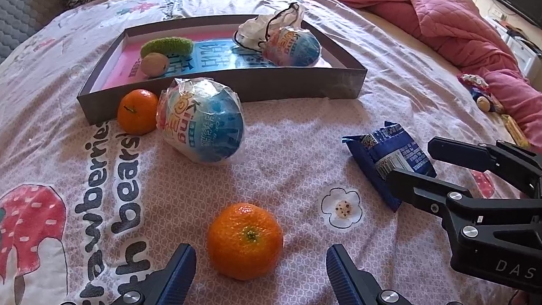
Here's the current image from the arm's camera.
2 cm: is the tangerine at pixel (x=244, y=240) wider than that? Return a boolean.

True

